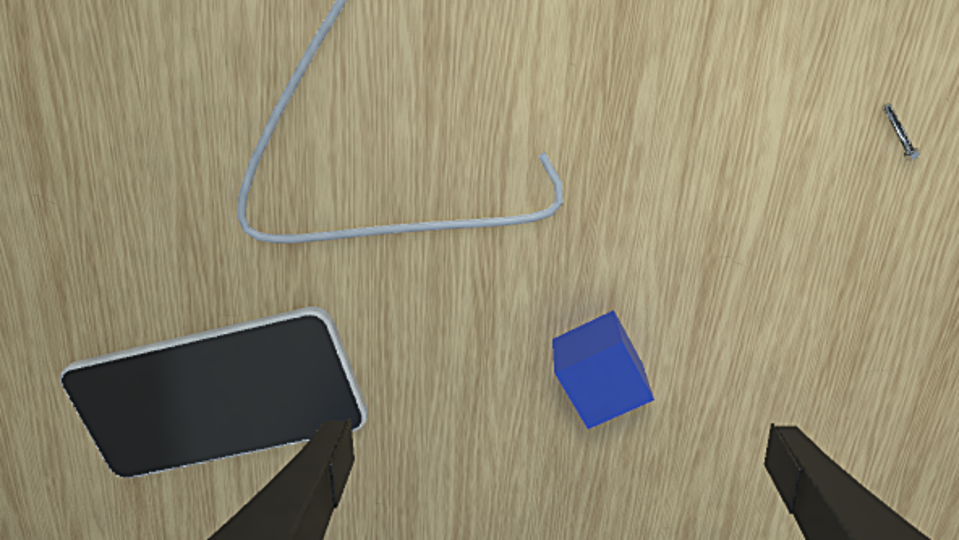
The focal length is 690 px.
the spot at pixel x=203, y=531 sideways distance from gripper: 8 inches left.
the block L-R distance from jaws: 1 inch right.
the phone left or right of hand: Left.
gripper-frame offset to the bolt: 7 inches right, 2 inches up and 7 inches forward.
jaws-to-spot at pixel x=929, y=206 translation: 8 inches right, 0 inches up and 8 inches forward.
